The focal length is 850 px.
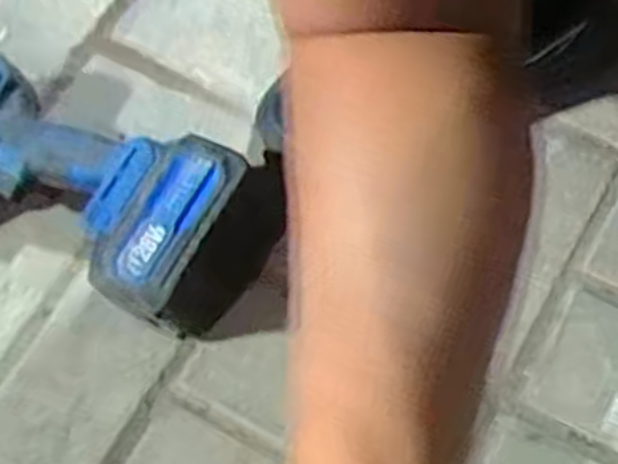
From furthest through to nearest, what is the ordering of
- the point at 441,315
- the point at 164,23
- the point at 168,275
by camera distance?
the point at 164,23
the point at 168,275
the point at 441,315

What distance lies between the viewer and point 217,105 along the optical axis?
0.633m

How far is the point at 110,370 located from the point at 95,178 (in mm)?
126

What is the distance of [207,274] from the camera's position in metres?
0.525

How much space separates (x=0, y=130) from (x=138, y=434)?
0.216m

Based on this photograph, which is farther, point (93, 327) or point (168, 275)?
point (93, 327)

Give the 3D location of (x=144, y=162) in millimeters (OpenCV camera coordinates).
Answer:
(-99, -41, 527)

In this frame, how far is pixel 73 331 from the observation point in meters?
0.578

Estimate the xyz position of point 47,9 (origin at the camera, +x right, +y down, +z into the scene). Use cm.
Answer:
(-19.4, -16.4, 66.3)

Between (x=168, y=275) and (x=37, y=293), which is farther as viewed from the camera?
(x=37, y=293)

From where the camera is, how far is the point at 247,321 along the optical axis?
58.8cm

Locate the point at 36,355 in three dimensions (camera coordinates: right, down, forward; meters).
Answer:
(-0.178, 0.081, 0.566)

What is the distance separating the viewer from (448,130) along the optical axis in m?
0.281

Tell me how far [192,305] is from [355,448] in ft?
1.042

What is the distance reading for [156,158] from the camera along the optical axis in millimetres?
526

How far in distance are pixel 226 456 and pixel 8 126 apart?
0.258 meters

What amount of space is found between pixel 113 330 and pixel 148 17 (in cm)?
22.9

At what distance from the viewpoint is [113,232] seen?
1.684 feet

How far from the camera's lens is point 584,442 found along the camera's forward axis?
0.511 m

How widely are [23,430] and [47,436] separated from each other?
1.6 centimetres

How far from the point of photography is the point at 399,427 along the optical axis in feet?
0.708

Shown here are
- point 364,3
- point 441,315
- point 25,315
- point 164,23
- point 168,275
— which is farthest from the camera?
point 164,23

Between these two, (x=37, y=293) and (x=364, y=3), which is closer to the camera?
(x=364, y=3)
